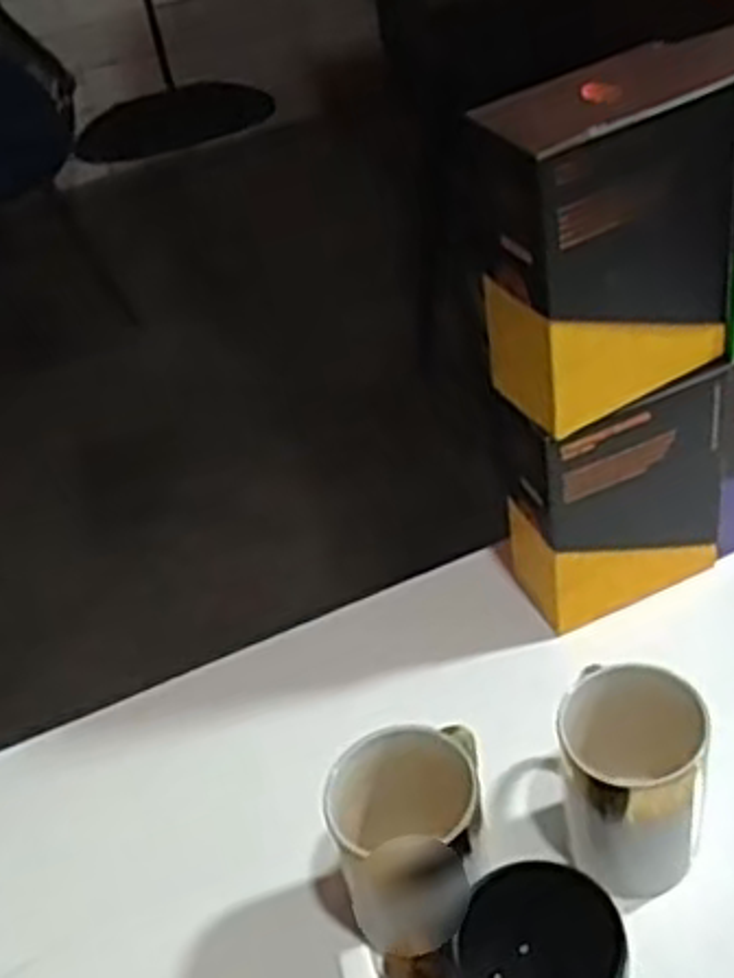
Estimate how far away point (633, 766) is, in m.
0.57
